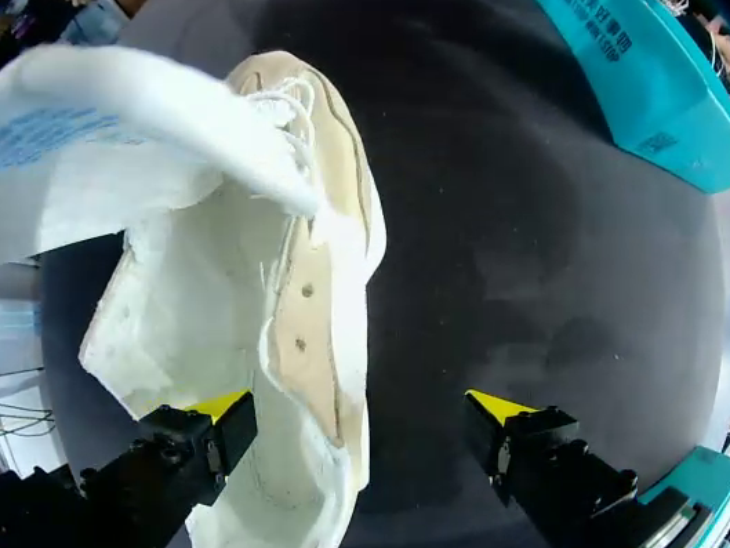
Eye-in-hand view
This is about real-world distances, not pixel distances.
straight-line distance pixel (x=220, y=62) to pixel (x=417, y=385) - 32.1 centimeters
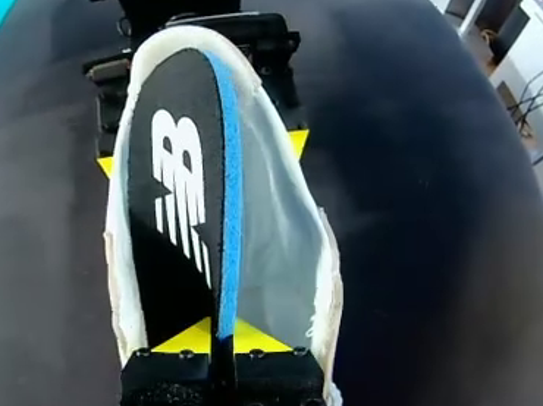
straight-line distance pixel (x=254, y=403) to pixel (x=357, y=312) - 13.8 centimeters
